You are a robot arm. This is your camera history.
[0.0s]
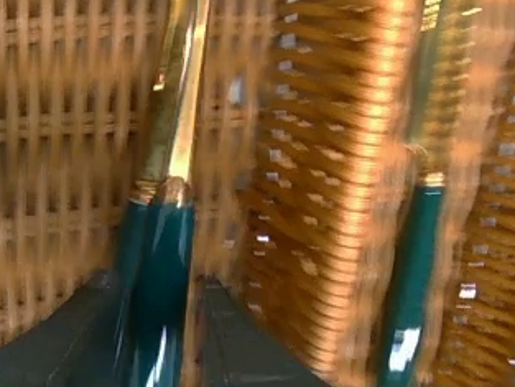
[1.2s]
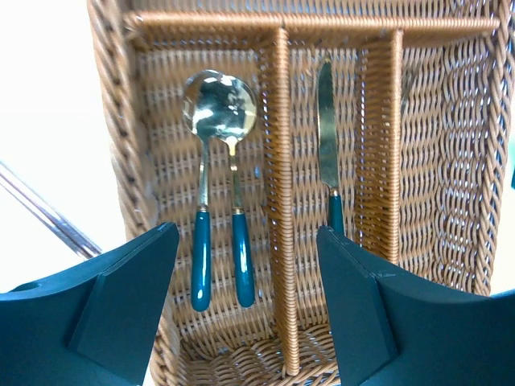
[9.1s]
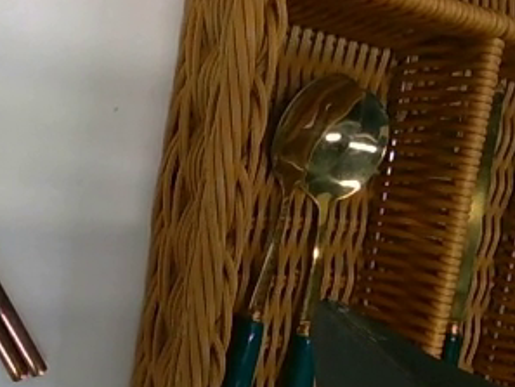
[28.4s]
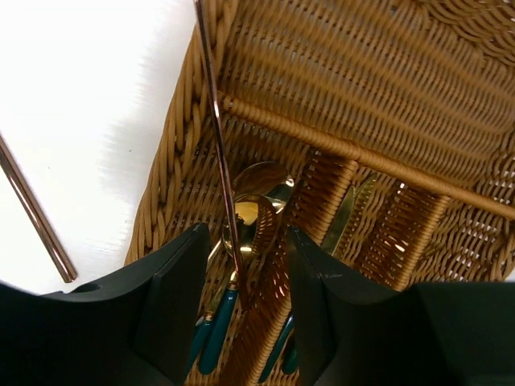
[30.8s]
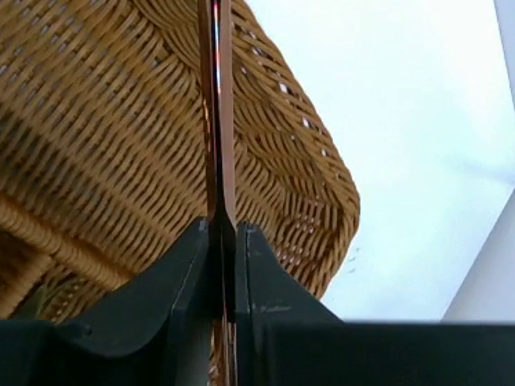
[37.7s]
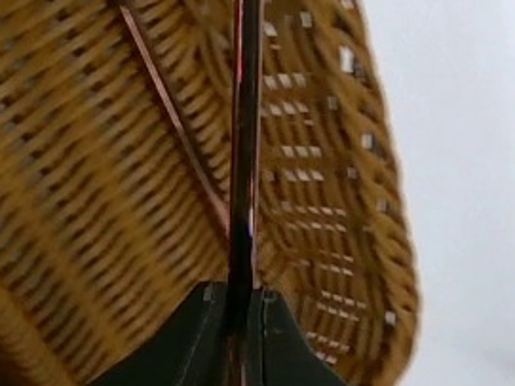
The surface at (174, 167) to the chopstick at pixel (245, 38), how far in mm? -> 126 mm
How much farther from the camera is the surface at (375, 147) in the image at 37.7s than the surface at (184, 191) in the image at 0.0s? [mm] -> 93 mm
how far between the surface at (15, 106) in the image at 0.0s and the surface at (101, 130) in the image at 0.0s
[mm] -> 22 mm
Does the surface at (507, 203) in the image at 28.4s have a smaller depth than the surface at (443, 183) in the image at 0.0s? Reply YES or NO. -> NO
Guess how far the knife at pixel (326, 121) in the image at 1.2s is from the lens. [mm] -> 260 mm
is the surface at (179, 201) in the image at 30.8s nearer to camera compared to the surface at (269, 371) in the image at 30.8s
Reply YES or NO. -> NO
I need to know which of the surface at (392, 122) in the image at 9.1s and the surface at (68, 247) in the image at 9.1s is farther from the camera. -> The surface at (392, 122) in the image at 9.1s
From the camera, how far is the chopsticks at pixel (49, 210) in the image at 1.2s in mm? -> 227 mm
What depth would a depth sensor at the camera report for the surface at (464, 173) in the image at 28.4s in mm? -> 284 mm
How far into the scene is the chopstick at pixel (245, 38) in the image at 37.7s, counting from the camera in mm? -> 126 mm
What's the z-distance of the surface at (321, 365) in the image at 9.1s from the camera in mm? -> 143 mm
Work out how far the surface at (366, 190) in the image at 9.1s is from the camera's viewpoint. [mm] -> 306 mm
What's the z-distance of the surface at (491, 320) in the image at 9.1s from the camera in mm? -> 351 mm
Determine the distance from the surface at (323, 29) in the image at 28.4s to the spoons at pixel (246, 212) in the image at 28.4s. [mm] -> 133 mm
